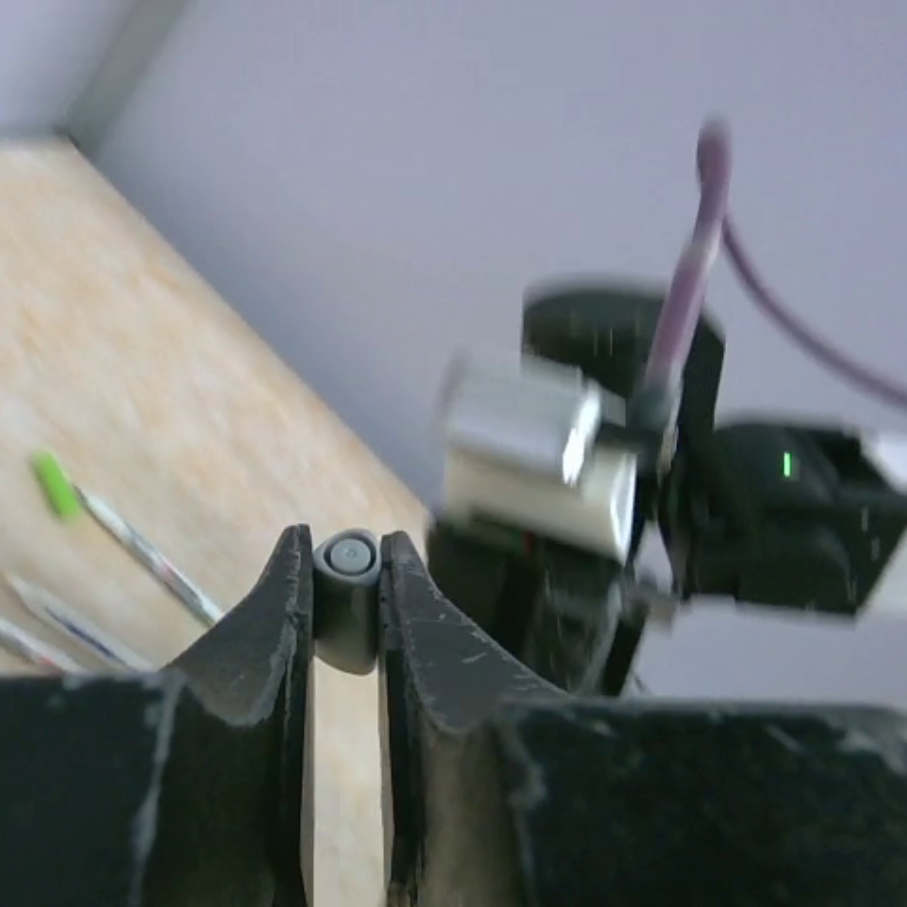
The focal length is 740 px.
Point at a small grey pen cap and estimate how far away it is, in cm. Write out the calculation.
Position in the image: (352, 601)
Opposite edges: (347, 531), (347, 671)
Size in pixels = 671 − 531 = 140 px
Physical size ≈ 2.6 cm
Depth = focal length × physical size / size in pixels = 740 × 2.6 / 140 = 13.7 cm
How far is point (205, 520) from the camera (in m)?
0.490
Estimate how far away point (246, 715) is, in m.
0.063
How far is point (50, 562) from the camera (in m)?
0.391
